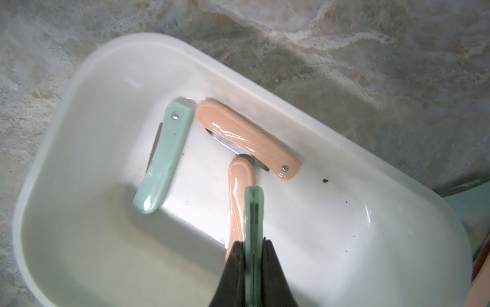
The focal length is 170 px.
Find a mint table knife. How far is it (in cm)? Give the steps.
Location: (148, 198)
Edge pixels: (144, 213), (183, 104)
Apparent span = √((183 − 144)² + (213 − 104)²) = 116 px
True span ≈ 9.5 cm
Depth = focal length × true span ÷ apparent span = 170 × 9.5 ÷ 116 = 13.9 cm
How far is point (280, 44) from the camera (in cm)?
14.8
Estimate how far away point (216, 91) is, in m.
0.13
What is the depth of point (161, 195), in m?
0.15
